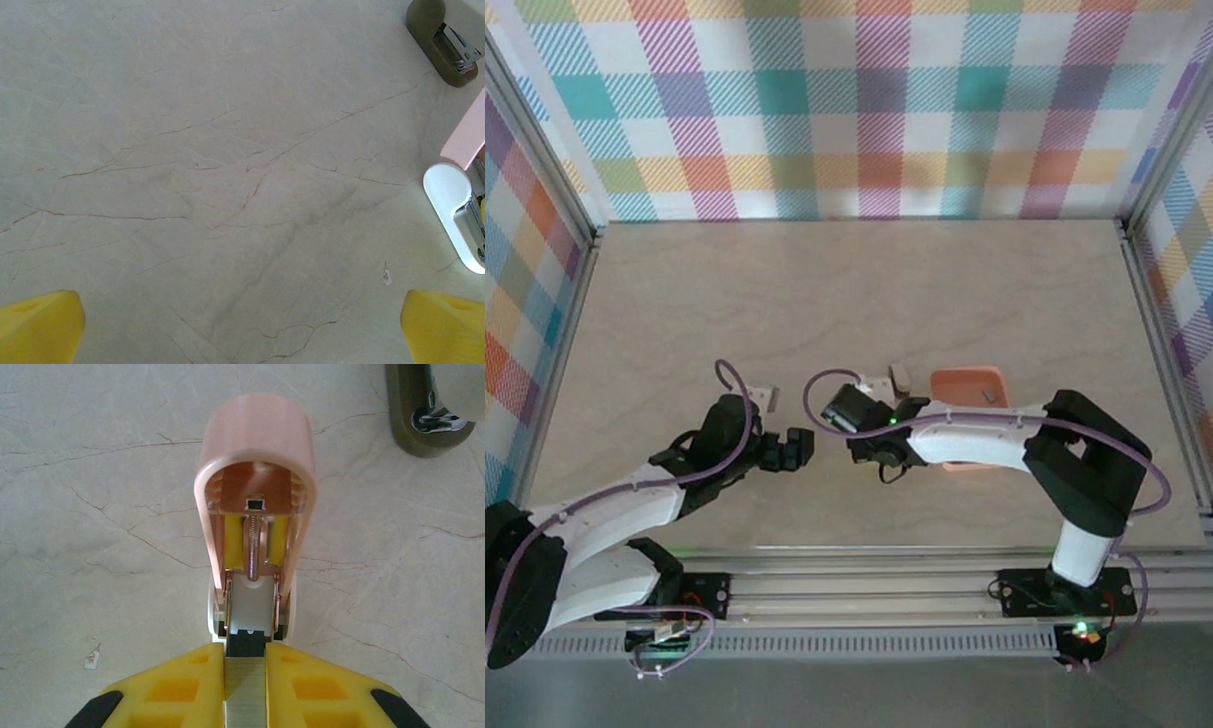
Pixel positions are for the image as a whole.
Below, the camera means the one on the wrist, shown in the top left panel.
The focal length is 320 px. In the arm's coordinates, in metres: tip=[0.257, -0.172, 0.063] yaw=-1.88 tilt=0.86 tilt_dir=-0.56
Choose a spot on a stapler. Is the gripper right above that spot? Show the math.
Stapler: pixel (464, 210)
Where the gripper would land: (211, 308)
Error right in the picture ≈ 0.134 m
Error up in the picture ≈ 0.048 m
Picture right, in the arm's axes = (cos(yaw), sin(yaw)) = (cos(-1.88), sin(-1.88)) = (-0.304, -0.953)
Picture up, in the arm's axes = (-sin(yaw), cos(yaw)) = (0.953, -0.304)
Move = error right × picture right + error up × picture up = 0.134 × (-0.304, -0.953) + 0.048 × (0.953, -0.304) = (0.005, -0.142) m
New position = tip + move = (0.257, -0.172) + (0.005, -0.142) = (0.262, -0.314) m
Length of the move = √(0.005² + (-0.142)²) = 0.142 m
Lined up (within 0.02 m)? 0.142 ≥ 0.02, so no
